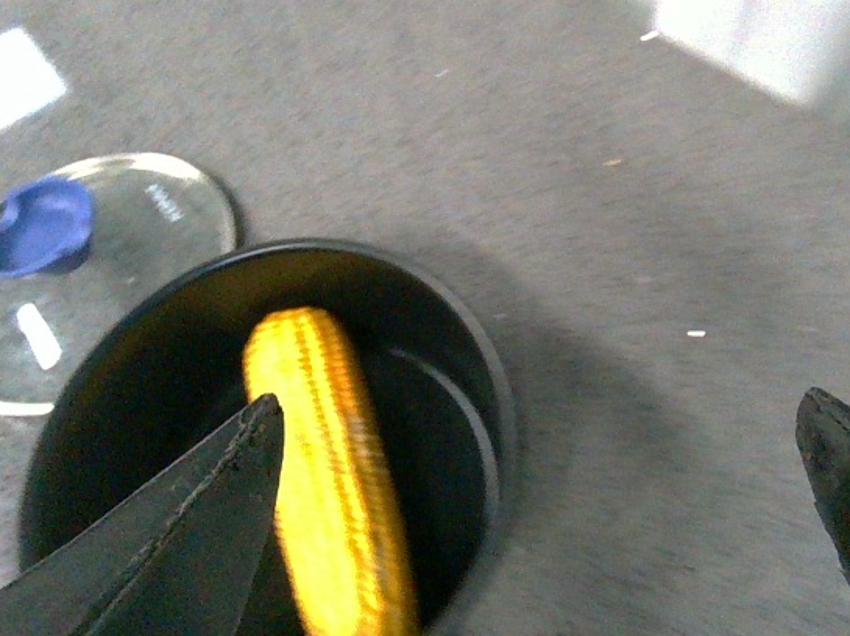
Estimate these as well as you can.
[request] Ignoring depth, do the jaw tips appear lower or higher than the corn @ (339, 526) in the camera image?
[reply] Higher.
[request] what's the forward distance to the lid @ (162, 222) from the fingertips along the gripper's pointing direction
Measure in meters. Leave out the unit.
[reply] 0.251
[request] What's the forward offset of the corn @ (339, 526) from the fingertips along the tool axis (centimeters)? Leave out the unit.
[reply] 7.4
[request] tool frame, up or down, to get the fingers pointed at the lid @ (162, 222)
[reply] down
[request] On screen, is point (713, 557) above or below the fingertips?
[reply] Below.
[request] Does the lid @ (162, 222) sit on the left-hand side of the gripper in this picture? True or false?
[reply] True.
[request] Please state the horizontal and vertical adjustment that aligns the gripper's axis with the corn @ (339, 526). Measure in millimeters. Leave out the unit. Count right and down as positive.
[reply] (-63, 126)
